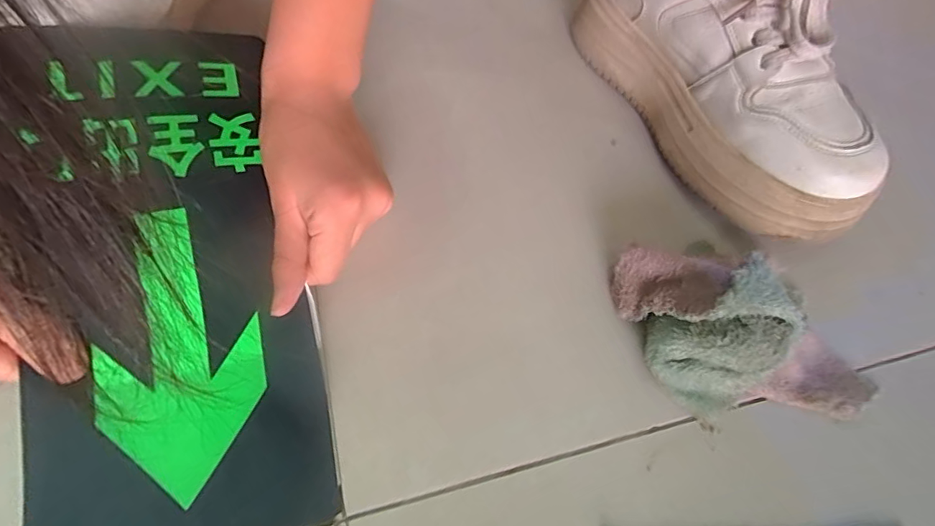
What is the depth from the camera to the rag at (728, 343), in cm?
26.0
